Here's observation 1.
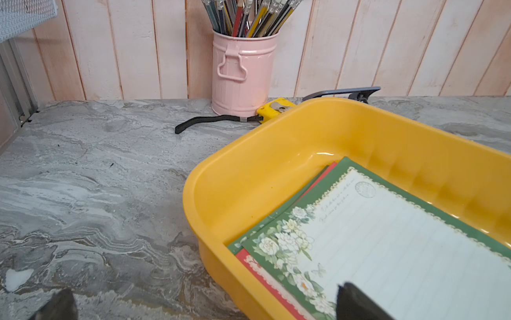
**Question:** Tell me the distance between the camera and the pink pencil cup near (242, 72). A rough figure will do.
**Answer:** 35 centimetres

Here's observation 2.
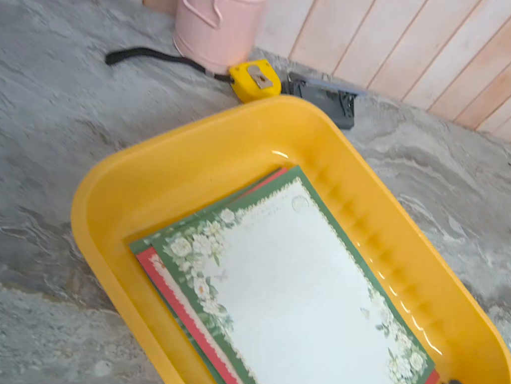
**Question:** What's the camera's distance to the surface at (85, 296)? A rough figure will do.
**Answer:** 27 centimetres

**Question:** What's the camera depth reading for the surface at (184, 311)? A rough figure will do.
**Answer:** 27 centimetres

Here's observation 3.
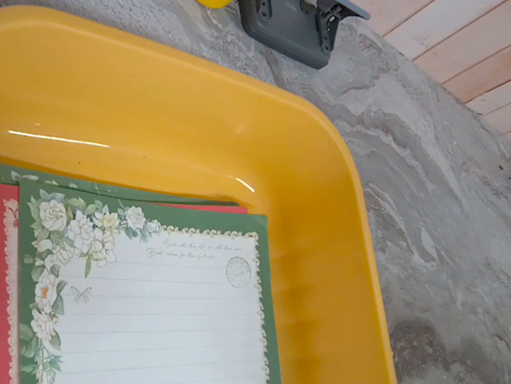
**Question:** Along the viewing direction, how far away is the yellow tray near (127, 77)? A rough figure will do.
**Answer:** 21 centimetres

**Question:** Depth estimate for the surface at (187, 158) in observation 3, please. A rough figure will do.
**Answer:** 27 centimetres

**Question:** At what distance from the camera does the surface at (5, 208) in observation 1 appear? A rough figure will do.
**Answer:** 22 centimetres

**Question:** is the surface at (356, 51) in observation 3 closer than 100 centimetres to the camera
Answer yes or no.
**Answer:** Yes

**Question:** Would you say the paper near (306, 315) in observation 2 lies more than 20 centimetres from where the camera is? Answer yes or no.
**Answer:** Yes

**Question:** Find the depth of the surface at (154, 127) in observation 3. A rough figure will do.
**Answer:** 25 centimetres

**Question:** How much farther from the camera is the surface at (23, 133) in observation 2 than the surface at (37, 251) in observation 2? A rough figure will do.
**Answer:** 4 centimetres

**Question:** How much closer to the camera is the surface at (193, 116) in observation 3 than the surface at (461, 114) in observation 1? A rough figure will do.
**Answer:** 23 centimetres

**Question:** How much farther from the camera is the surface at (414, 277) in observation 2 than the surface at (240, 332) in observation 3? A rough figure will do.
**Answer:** 6 centimetres

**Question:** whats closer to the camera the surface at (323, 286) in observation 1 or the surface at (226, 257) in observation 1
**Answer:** The surface at (226, 257) in observation 1

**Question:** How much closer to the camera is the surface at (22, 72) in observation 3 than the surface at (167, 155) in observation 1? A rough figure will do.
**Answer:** 13 centimetres

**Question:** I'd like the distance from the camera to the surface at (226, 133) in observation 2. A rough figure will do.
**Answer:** 31 centimetres

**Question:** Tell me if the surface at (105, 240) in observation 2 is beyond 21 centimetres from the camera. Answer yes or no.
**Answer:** Yes

